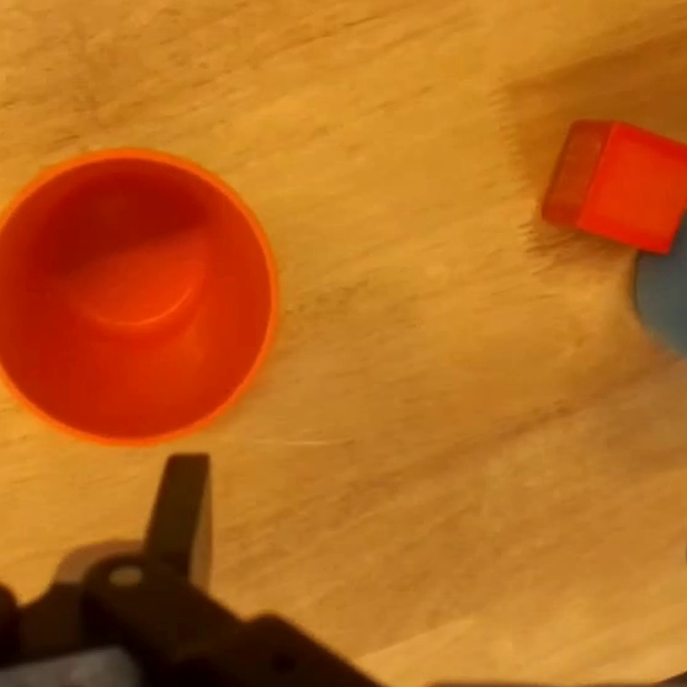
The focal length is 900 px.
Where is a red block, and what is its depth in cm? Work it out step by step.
Position in the image: (623, 181)
Endpoints: (559, 162), (686, 208)
Size in the image = √((686 - 559)² + (208 - 162)²) = 135 px
Actual size ≈ 4.6 cm
Distance = focal length × actual size / size in the image = 900 × 4.6 / 135 = 30.7 cm
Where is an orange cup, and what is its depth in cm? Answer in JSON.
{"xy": [124, 288], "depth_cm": 31.8}
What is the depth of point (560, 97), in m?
0.325
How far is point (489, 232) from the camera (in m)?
0.335
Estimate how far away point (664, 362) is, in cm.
36.1
